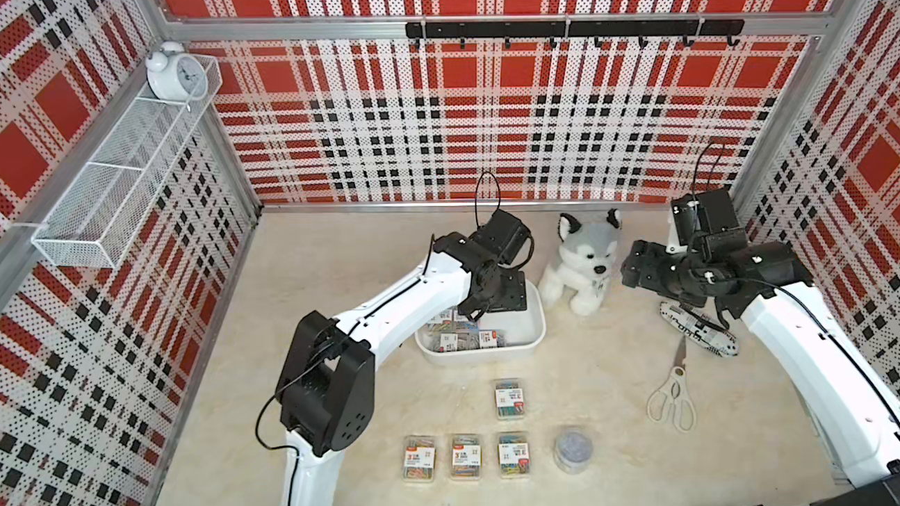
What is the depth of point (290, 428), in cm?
56.2
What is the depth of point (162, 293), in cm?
93.0
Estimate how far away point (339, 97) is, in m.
1.051
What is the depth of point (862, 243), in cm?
88.0
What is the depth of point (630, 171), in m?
1.237
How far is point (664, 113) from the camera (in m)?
1.100
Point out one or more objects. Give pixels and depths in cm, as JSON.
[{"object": "paper clip box", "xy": [421, 450], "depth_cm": 84.7}, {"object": "paper clip box", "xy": [466, 449], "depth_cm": 84.6}, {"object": "round clear paper clip jar", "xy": [572, 450], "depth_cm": 84.2}, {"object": "square paper clip box", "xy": [513, 450], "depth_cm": 84.4}, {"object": "white handled scissors", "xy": [675, 396], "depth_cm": 92.3}, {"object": "white wire mesh shelf", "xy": [94, 222], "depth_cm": 69.6}]
